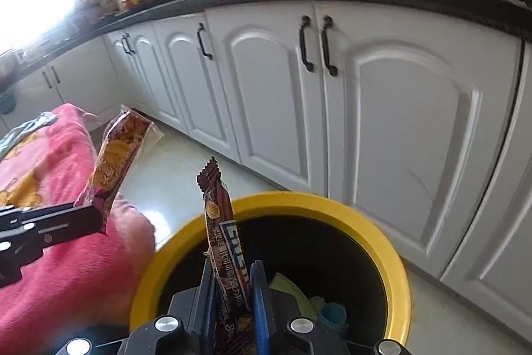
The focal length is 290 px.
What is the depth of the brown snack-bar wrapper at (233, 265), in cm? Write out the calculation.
Actual span ≈ 1.3 cm
Endpoints: (213, 268), (246, 264)
Span in the image = √((246 − 213)² + (268 − 264)²) = 33 px
Depth = focal length × actual span / span in the image = 290 × 1.3 / 33 = 11.4 cm
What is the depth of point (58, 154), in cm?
46.6
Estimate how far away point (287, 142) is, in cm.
80.8
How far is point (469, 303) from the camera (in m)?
0.55
